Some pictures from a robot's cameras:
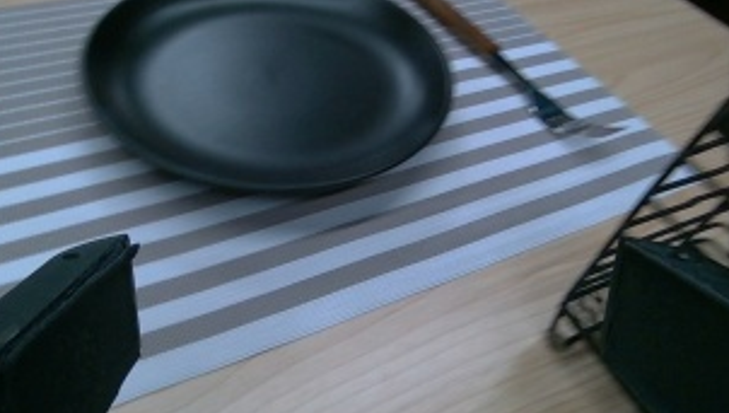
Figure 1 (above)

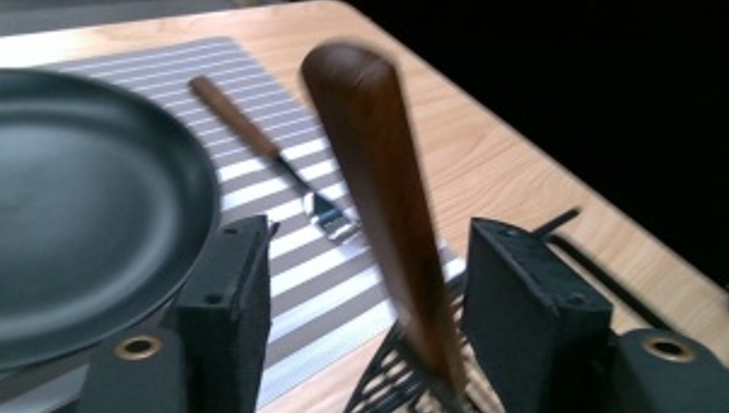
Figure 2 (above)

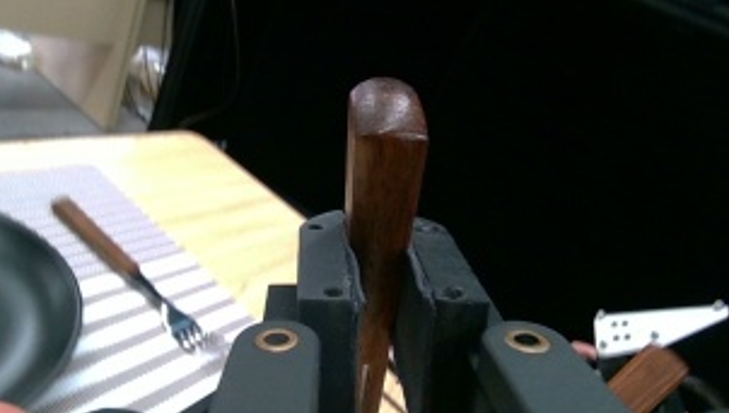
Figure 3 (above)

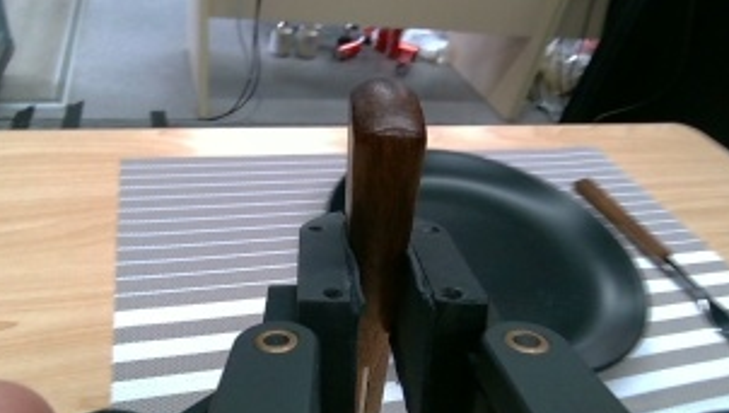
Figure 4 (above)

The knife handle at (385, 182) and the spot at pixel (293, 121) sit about 173.6 cm from each other.
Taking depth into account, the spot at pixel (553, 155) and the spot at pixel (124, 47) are 189.7 cm apart.
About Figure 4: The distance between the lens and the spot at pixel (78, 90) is 166.3 cm.
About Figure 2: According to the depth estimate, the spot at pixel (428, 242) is 10.4 cm from the camera.
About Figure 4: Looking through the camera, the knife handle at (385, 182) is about 8.4 cm away.
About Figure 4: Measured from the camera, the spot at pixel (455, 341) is 7.7 cm away.
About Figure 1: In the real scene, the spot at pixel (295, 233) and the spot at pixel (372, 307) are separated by 5.3 cm, point to point.
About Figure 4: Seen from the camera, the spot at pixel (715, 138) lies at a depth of 132.9 cm.
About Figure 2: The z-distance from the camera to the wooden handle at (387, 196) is 9.5 cm.
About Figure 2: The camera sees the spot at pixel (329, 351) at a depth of 26.8 cm.
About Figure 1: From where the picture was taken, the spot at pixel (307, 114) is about 30.5 cm away.
